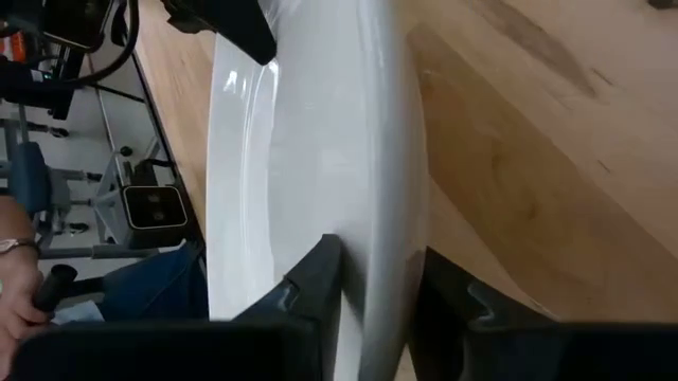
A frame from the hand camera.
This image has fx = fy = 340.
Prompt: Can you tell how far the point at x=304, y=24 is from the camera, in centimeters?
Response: 15.5

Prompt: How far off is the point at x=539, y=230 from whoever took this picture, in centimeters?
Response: 13.5

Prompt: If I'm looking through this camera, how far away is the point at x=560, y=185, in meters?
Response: 0.131

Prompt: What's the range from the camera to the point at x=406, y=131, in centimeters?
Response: 7.3

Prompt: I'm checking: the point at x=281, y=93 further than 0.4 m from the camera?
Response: No

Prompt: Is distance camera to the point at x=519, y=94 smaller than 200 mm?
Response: Yes

